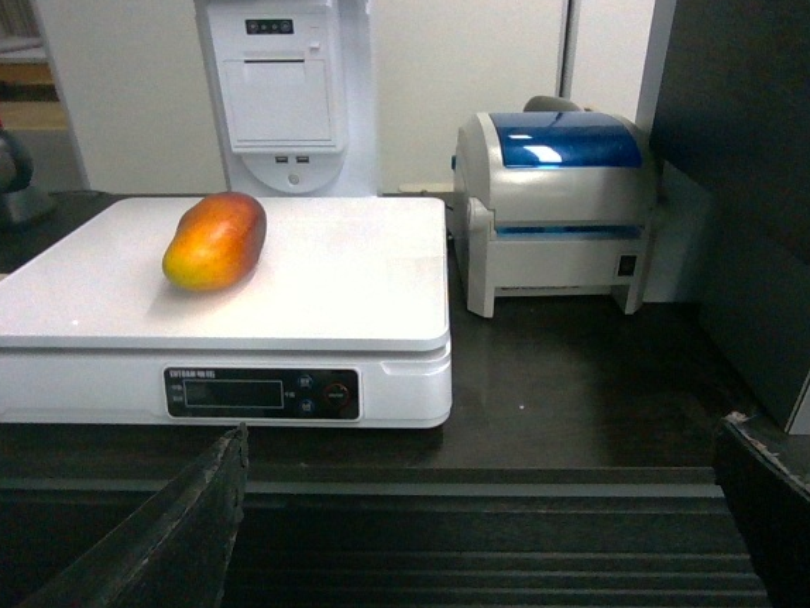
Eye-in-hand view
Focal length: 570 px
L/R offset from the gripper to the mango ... Left by 6 in
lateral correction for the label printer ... Right
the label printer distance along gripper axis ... 16 in
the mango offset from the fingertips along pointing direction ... 12 in
